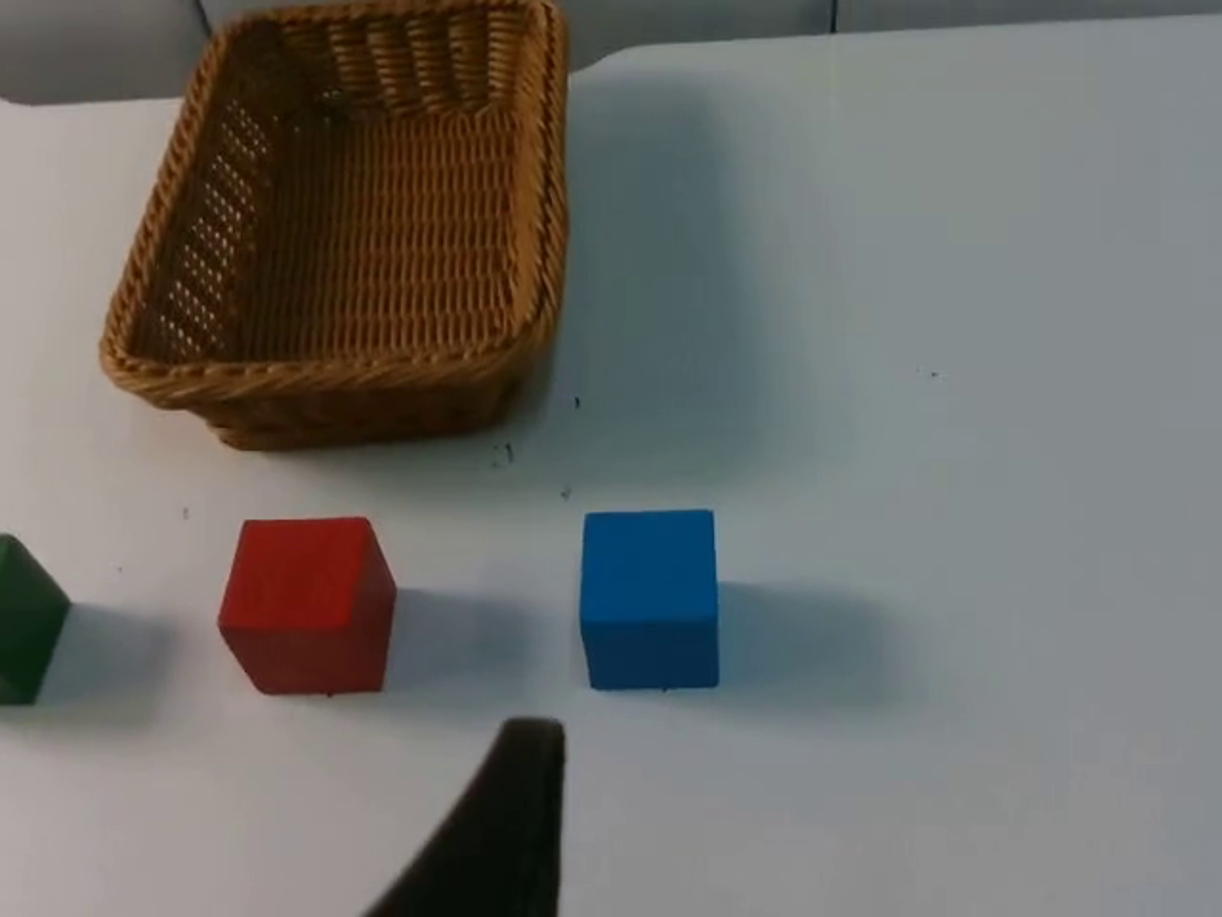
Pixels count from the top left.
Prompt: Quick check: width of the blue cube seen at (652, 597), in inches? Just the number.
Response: 2.0

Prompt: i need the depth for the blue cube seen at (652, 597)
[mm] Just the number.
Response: 416

